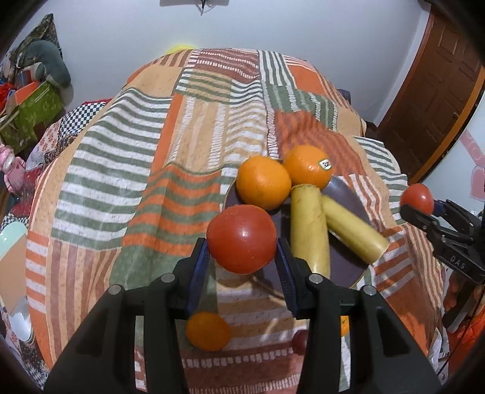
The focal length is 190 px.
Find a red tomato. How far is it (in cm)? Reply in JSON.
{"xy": [241, 234], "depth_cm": 9.9}
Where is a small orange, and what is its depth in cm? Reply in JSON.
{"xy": [307, 164], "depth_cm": 20.8}
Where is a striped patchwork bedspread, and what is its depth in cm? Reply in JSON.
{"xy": [125, 203], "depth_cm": 20.1}
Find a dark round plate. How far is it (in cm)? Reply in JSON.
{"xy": [347, 268], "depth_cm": 17.5}
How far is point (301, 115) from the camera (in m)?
0.34
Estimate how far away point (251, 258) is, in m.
0.10
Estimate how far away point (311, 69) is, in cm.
52.1
